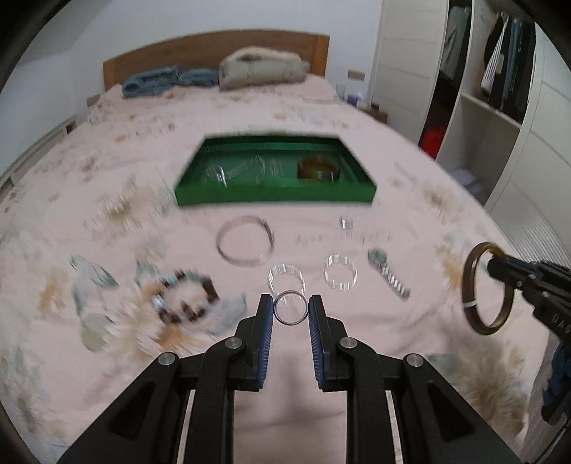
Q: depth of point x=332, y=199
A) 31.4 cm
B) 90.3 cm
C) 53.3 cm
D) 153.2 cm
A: A) 31.4 cm
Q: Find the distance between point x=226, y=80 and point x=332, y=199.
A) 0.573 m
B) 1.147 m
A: B) 1.147 m
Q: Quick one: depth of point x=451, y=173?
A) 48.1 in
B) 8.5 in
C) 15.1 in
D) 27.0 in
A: A) 48.1 in
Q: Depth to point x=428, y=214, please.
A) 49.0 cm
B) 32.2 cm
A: B) 32.2 cm
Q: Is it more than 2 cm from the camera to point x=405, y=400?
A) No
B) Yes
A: B) Yes
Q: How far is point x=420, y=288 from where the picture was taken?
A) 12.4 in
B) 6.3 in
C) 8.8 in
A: C) 8.8 in
